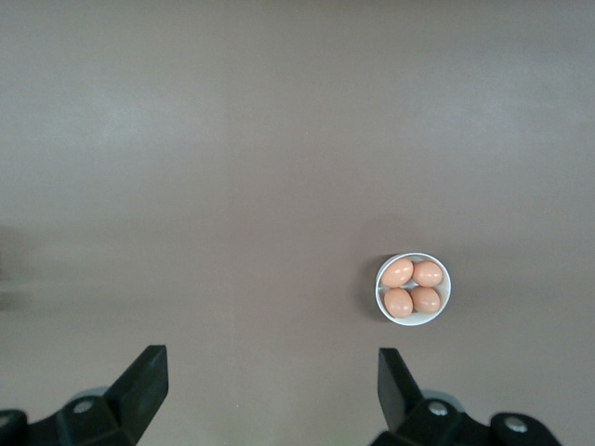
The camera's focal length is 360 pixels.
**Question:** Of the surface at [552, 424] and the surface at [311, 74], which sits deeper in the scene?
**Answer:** The more distant is the surface at [552, 424].

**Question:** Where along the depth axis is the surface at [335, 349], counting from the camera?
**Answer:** Maybe 62.0 cm.

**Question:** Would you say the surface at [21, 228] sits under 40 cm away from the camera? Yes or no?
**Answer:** No

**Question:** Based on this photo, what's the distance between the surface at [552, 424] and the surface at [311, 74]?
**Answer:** Straight line: 74.8 cm.

